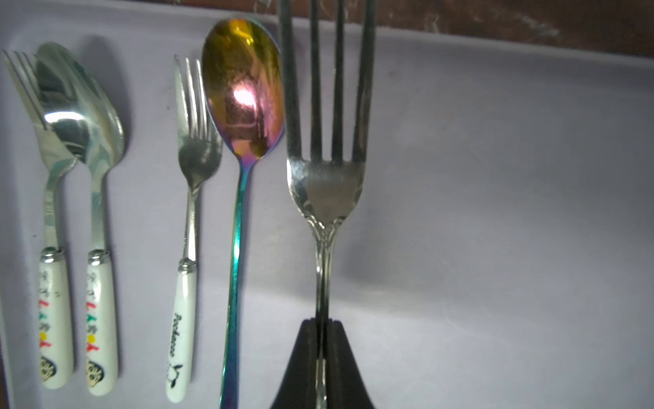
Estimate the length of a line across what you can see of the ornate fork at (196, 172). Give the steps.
Actual size ≈ 15.7 cm
Edge pixels: (191, 365), (199, 62)
Size in pixels = √((199 − 191)² + (365 − 62)²) = 303 px
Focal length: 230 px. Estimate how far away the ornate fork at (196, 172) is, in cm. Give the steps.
Depth = focal length × actual size / size in pixels = 230 × 15.7 / 303 = 11.9 cm
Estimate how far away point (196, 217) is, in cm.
12.7
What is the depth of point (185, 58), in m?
0.113
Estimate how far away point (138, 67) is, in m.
0.116
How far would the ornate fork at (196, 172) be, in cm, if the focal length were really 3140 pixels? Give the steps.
Depth = focal length × actual size / size in pixels = 3140 × 15.7 / 303 = 162.7 cm
